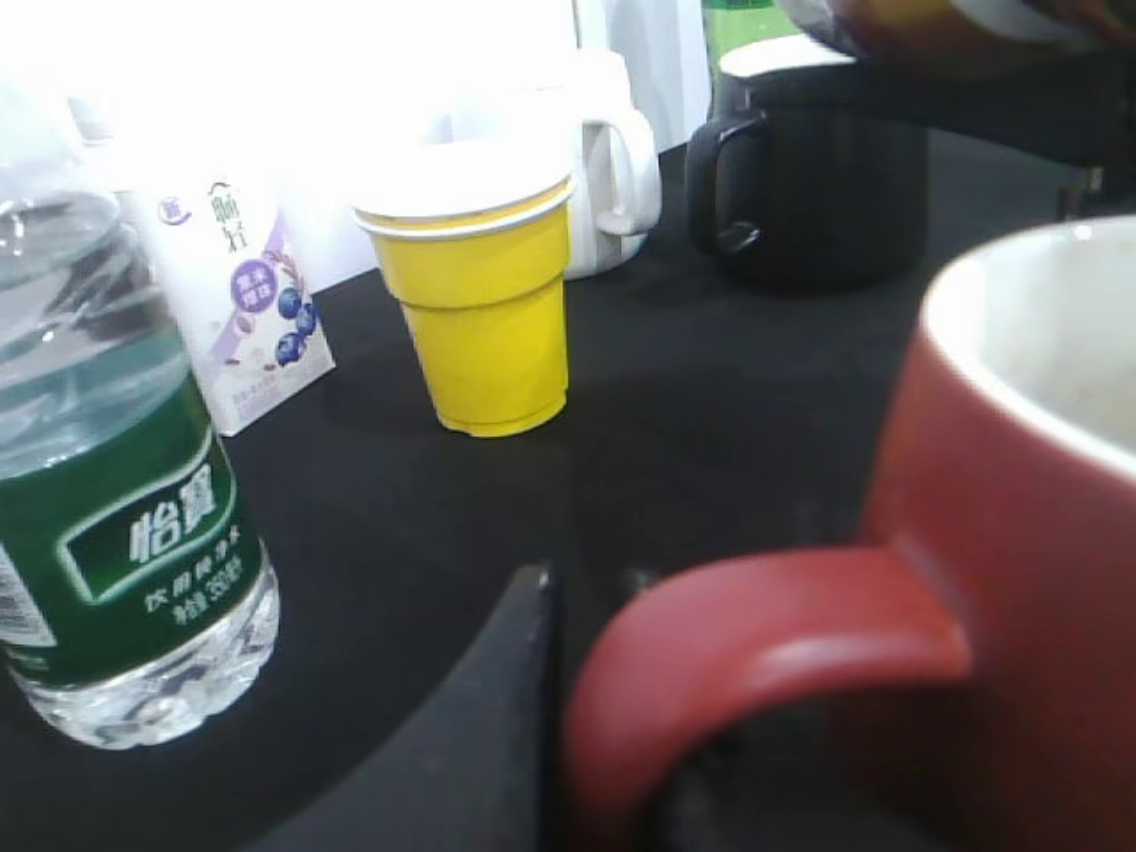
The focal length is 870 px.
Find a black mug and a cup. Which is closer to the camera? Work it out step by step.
Black mug: pixel (806, 199), depth ~ 34.3 cm
Cup: pixel (464, 217), depth ~ 24.9 cm
Comparison: 24.9 < 34.3
Answer: cup
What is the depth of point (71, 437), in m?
0.161
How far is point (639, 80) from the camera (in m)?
0.550
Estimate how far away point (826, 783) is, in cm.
6.6
